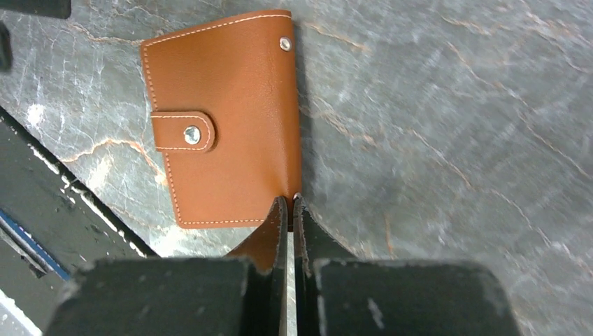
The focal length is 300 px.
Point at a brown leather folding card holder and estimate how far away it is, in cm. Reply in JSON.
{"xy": [219, 64], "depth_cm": 14.8}
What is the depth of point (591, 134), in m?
0.130
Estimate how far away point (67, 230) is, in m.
0.210
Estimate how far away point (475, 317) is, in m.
0.030
